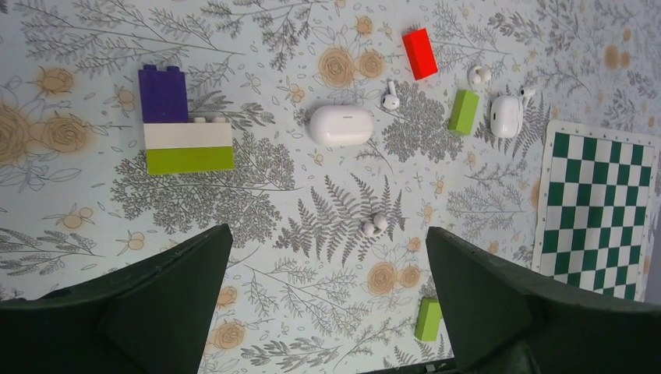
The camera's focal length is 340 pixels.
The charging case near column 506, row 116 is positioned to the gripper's right.
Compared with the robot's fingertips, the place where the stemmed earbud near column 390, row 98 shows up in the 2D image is higher.
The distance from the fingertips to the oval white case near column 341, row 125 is 0.191 meters.
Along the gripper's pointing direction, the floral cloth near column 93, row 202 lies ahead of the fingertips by 0.080 meters.
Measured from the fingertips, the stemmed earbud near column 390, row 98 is 0.248 meters away.
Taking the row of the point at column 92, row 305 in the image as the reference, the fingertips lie above it.
